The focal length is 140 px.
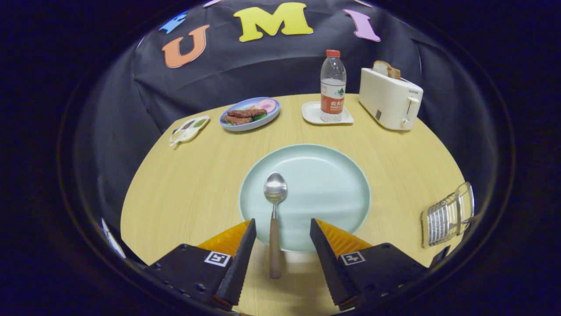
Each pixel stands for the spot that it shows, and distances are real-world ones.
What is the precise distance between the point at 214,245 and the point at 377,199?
0.824 feet

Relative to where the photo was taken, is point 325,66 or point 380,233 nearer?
point 380,233

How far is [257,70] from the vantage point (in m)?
0.529

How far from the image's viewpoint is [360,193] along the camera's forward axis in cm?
20.7

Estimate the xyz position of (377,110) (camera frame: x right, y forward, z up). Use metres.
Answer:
(0.271, 0.320, 0.169)

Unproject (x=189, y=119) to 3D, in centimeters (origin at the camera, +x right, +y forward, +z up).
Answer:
(-47.4, 55.9, 24.2)

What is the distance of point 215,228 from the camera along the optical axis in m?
0.202

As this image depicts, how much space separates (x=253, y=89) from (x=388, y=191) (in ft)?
2.355

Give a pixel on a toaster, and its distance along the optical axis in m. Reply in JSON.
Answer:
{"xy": [390, 102], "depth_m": 0.252}

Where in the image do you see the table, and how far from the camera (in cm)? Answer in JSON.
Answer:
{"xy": [183, 188], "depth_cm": 27.3}

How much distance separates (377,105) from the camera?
0.311 metres

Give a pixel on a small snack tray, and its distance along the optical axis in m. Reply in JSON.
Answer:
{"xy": [189, 130], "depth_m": 0.442}

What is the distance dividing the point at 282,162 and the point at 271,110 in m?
0.257

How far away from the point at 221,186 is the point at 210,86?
2.126 feet

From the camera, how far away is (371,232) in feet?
0.533

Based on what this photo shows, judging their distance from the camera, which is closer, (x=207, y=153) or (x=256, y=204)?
(x=256, y=204)

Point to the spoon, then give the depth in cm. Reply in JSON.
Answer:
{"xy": [274, 211], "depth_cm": 20.3}

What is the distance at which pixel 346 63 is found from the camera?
1.535ft

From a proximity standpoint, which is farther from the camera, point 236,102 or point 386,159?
point 236,102

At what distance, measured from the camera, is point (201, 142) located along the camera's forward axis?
399mm

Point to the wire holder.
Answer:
[447,217]

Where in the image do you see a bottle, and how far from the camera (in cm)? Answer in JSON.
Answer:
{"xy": [333, 85], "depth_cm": 27.4}

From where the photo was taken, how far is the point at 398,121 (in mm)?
278
